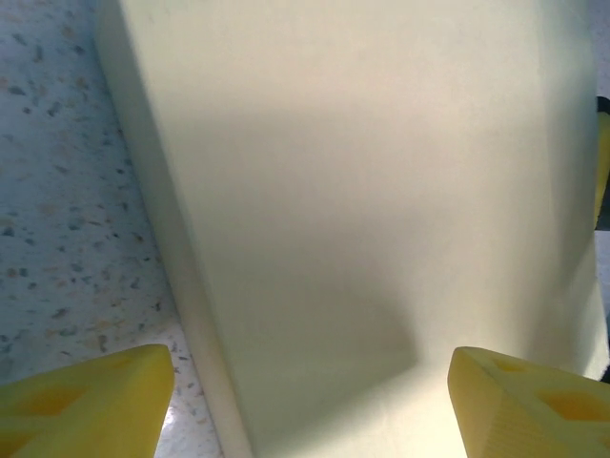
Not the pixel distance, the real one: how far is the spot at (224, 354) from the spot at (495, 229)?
Close to 0.090 m.
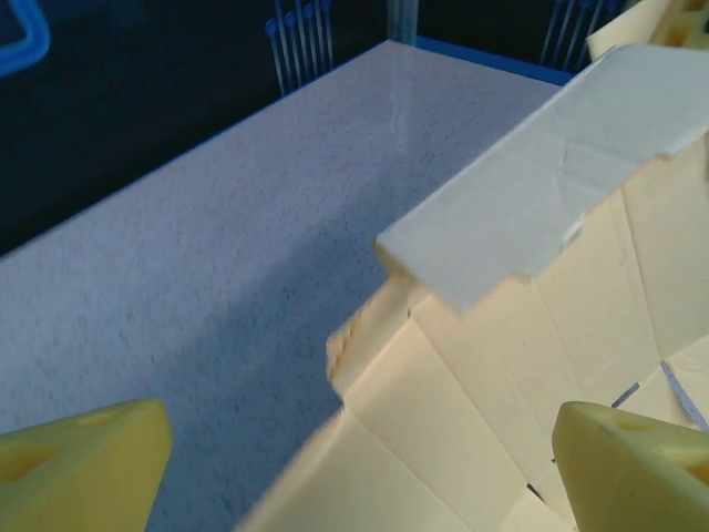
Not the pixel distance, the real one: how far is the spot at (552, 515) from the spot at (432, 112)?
Close to 0.477 m.
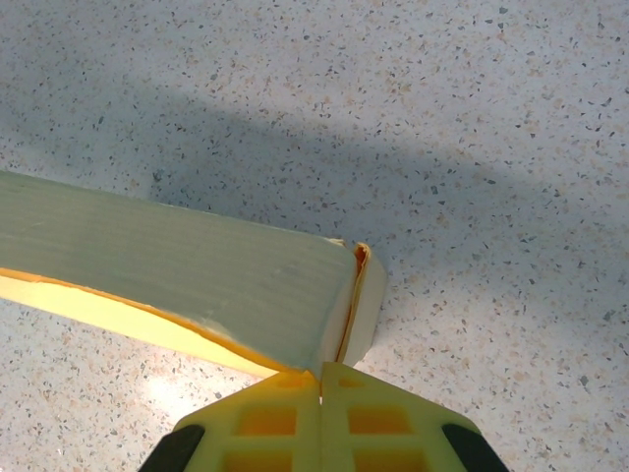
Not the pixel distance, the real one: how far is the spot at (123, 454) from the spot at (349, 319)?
Close to 0.189 m.
